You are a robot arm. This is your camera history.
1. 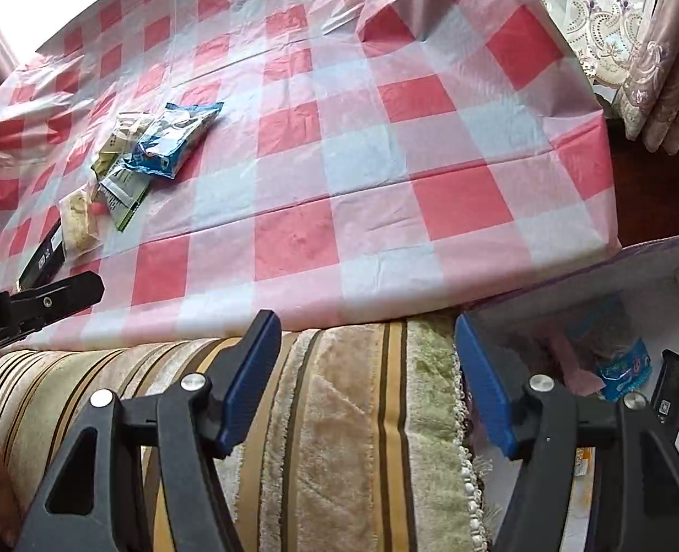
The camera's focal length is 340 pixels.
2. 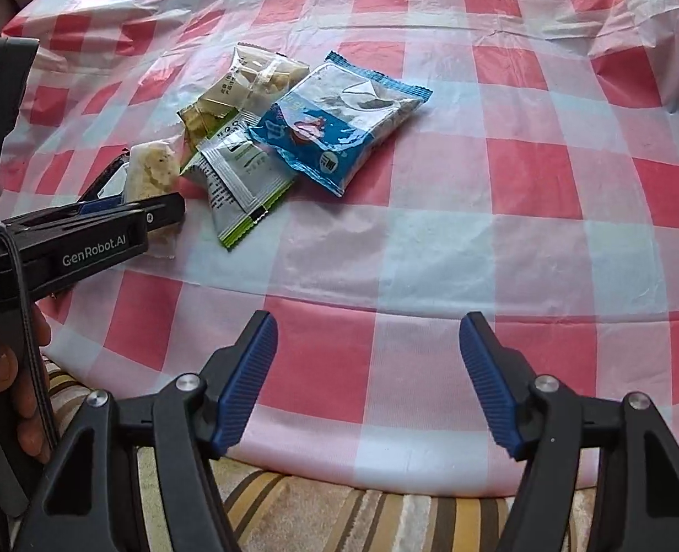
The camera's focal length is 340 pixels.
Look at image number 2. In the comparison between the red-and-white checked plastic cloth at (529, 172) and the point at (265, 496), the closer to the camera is the point at (265, 496).
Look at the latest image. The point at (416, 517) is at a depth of 11.1 cm.
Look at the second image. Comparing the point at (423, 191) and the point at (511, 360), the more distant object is the point at (423, 191).
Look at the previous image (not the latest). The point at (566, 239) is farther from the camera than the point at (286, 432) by 5.0 cm.
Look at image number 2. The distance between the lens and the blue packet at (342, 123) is 18.0 cm.
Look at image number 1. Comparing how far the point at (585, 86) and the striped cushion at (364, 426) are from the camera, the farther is the point at (585, 86).
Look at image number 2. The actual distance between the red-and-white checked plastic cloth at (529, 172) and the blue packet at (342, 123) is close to 11.4 cm.
